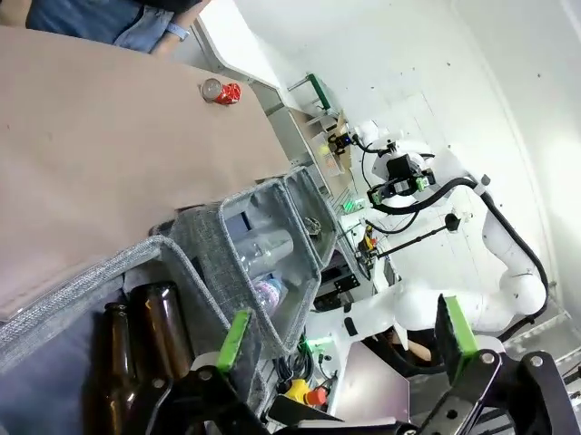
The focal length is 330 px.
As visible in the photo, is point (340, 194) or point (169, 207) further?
point (340, 194)

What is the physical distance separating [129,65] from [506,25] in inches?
119.40

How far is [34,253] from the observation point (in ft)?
0.813

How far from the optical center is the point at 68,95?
34.5 centimetres

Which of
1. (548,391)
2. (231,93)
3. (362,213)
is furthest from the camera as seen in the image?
(362,213)

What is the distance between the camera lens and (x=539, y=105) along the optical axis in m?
2.165

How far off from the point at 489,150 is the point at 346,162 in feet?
6.035

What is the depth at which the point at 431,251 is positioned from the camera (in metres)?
3.360

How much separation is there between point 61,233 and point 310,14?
10.735 ft

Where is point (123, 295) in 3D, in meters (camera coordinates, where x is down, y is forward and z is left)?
(0.080, 0.320, 0.183)

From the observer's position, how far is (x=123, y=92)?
45.5cm

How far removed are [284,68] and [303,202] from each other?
167.7 cm

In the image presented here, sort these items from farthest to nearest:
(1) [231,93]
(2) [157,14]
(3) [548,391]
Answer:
(1) [231,93] > (2) [157,14] > (3) [548,391]

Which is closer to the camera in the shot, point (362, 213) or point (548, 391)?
point (548, 391)

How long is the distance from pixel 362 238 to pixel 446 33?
2464 millimetres

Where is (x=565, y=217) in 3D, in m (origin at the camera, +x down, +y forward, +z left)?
(-0.045, 2.350, -2.592)

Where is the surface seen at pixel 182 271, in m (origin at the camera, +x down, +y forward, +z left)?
(0.052, 0.335, 0.115)

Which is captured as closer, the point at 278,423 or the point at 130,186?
the point at 130,186

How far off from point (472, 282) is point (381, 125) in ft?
6.577

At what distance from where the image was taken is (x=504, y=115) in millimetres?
2801

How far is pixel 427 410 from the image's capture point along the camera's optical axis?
8.685ft

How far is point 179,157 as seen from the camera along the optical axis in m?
0.536

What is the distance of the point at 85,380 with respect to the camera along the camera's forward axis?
0.240 meters
